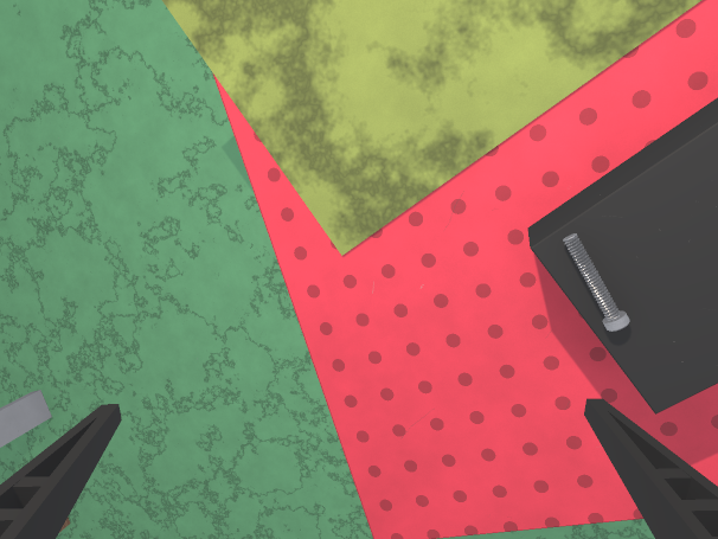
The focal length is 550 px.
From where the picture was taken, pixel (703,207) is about 27.3 cm away.
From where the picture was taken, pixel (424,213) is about 38.7 cm away.
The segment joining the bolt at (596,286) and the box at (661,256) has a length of 3.6 cm.
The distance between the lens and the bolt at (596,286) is 28.7 cm.
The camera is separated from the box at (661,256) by 28.3 cm.
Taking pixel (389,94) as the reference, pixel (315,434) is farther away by 113.8 cm.
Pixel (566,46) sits 33.8 cm from the camera.
